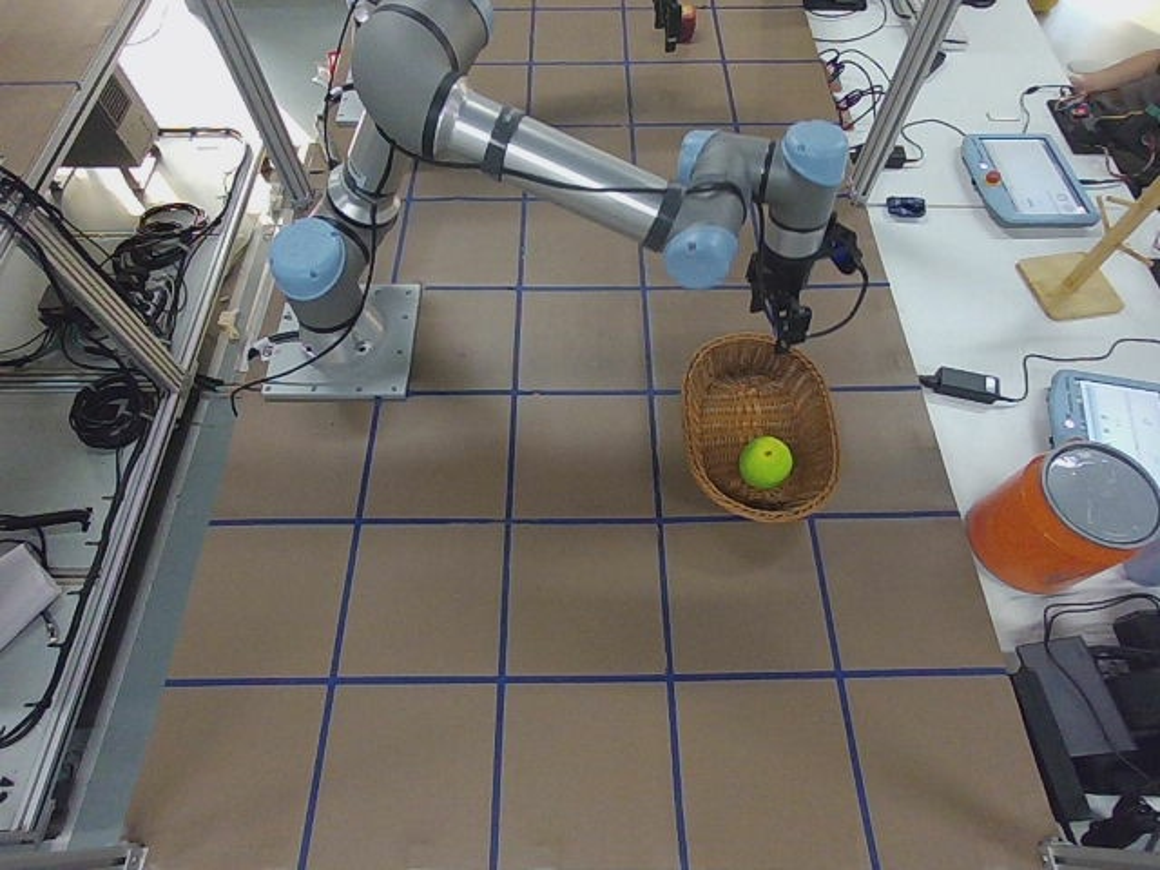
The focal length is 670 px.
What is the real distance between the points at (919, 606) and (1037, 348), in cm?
65.8
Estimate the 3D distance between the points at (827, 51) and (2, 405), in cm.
254.1
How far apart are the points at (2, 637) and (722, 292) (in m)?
1.833
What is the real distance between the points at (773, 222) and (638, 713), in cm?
67.9
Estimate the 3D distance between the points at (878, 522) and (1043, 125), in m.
1.261
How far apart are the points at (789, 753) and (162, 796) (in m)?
0.828
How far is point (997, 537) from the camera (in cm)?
102.9
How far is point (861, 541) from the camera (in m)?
1.041
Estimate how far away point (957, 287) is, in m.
1.394
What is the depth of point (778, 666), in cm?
95.3
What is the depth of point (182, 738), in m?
0.910
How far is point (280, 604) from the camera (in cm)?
100.2
